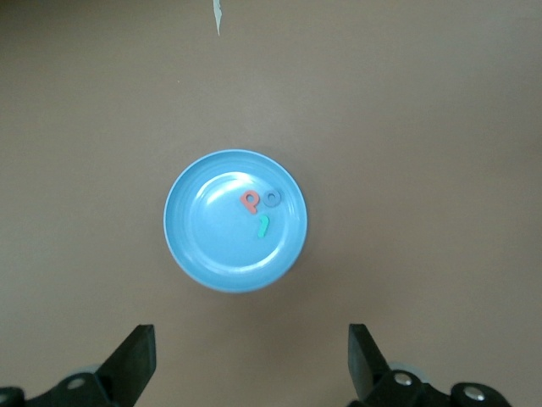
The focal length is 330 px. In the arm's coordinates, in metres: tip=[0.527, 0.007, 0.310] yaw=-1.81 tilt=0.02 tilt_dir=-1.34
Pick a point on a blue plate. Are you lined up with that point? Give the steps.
Blue plate: at (235, 209)
Going straight down, the gripper lands at: (262, 234)
Error right in the image ≈ -0.036 m
Error up in the image ≈ 0.035 m
Image right, in the arm's axes = (cos(yaw), sin(yaw)) = (cos(-1.81), sin(-1.81)) = (-0.237, -0.972)
Image up, in the arm's axes = (-sin(yaw), cos(yaw)) = (0.972, -0.237)
Move = error right × image right + error up × image up = -0.036 × (-0.237, -0.972) + 0.035 × (0.972, -0.237) = (0.043, 0.027) m
Goal = tip + move = (0.527, 0.007) + (0.043, 0.027) = (0.570, 0.034) m
Distance to move = √(0.043² + 0.027²) = 0.051 m
Lined up (within 0.02 m)? 0.051 ≥ 0.02, so no
